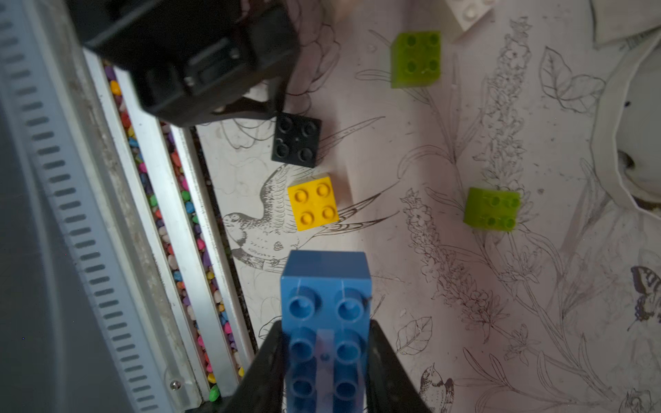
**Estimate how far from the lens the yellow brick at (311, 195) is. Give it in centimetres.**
16.7 centimetres

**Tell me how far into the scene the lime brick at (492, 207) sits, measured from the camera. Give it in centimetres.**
18.7 centimetres

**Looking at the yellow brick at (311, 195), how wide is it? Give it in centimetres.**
3.1 centimetres

